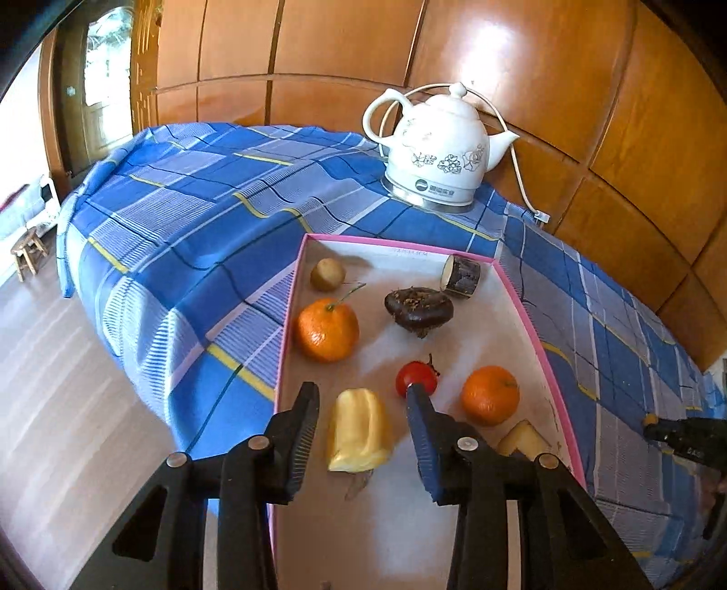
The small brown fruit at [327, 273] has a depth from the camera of 21.0 centimeters.
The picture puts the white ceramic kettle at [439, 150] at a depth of 31.0 centimeters.
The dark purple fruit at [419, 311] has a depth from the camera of 18.9 centimeters.
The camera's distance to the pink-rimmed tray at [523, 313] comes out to 20.9 centimeters.
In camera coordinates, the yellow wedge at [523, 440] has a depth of 13.4 centimeters.
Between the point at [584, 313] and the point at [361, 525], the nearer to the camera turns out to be the point at [361, 525].
